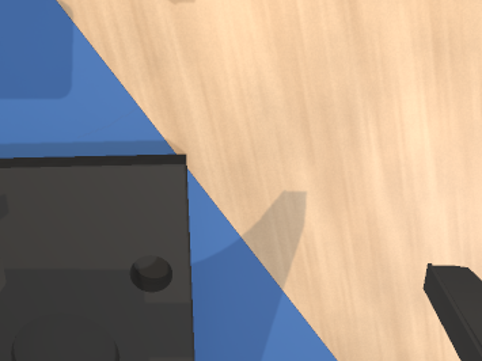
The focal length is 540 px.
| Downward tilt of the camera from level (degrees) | 67 |
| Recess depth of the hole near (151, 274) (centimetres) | 1 |
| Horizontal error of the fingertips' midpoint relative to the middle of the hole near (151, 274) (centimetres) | 6 |
